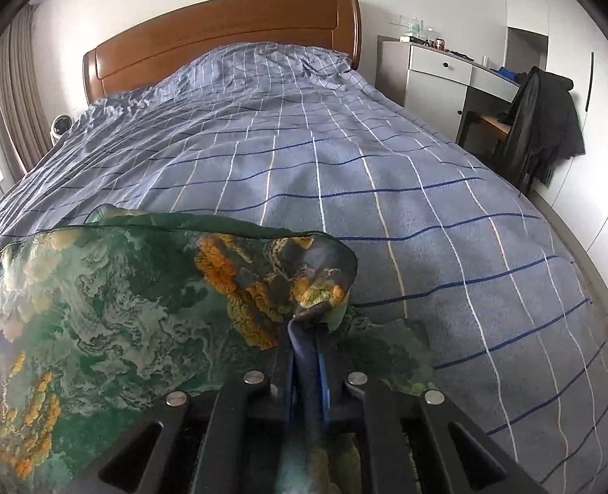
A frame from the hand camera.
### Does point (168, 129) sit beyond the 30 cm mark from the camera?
Yes.

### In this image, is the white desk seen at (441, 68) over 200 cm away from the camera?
No.

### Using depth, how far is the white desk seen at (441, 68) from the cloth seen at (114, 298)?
Somewhere around 149.1 cm.

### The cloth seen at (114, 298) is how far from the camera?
Close to 8.1 cm.

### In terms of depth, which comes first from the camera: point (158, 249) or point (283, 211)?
Should be point (158, 249).

